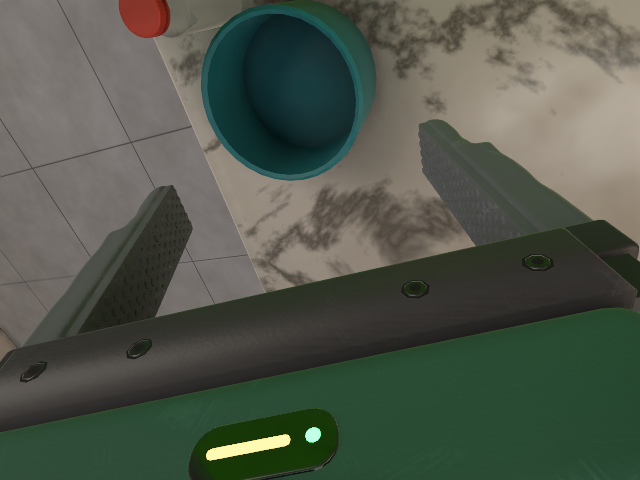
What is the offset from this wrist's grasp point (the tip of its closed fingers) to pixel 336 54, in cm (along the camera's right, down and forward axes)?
(2.0, -9.0, 7.2)

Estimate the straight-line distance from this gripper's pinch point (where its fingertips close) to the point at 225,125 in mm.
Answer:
97

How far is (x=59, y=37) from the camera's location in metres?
1.249

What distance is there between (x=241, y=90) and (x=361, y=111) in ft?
0.335

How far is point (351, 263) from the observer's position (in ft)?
1.129

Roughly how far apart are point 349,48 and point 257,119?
103 millimetres

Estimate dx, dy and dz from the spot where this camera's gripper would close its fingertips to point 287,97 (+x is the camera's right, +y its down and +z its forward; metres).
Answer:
(-0.013, -0.070, 0.095)

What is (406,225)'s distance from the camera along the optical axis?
1.024ft

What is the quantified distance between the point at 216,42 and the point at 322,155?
0.091 meters

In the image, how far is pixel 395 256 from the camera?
329 millimetres

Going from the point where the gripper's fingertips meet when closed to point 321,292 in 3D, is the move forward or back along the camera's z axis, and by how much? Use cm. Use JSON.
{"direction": "back", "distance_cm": 10.9}

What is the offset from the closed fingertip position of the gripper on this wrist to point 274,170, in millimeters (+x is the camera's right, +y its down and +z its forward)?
(-20, -16, 73)

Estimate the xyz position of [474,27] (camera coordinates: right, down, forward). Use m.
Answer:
(0.089, -0.123, 0.234)

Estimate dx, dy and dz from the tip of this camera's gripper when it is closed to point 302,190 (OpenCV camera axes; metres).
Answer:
(-0.005, -0.011, 0.135)

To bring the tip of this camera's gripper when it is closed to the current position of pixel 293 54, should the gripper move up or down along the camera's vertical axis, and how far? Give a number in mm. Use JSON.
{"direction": "up", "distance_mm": 93}

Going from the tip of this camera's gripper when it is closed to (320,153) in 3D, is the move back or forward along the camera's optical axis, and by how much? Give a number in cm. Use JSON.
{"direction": "forward", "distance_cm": 9.1}

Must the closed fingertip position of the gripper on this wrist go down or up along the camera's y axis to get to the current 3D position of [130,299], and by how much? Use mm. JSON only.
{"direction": "down", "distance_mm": 47}

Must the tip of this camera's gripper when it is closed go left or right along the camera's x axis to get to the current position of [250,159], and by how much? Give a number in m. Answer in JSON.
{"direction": "left", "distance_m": 0.035}

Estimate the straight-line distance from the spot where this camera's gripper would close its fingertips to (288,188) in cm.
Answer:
13.8

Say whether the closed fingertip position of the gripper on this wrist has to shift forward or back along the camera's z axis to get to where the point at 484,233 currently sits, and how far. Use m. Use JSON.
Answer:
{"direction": "back", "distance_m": 0.064}
